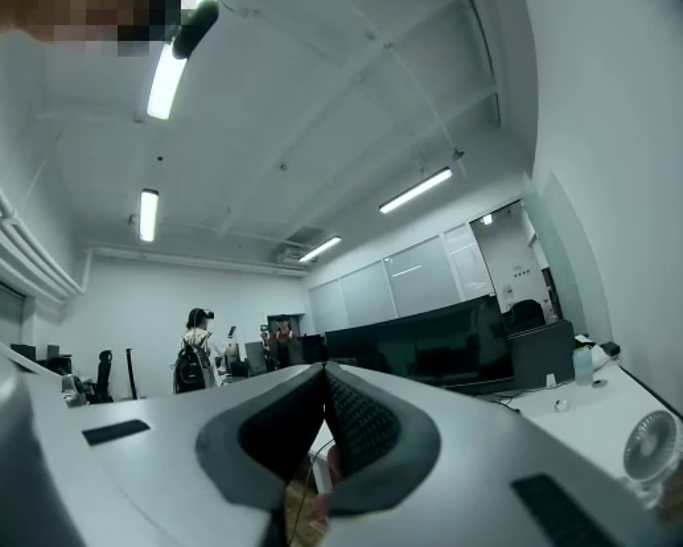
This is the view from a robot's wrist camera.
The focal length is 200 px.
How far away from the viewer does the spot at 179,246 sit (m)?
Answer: Approximately 3.04 m.
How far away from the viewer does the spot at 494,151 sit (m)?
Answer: Approximately 2.39 m.
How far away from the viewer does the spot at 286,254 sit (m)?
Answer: Approximately 4.40 m.
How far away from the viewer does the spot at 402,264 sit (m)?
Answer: Approximately 3.47 m.
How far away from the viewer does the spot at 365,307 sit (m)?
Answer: Approximately 3.91 m.
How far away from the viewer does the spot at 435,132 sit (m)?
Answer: Approximately 2.40 m.
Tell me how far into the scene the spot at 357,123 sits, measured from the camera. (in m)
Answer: Maybe 2.12 m.
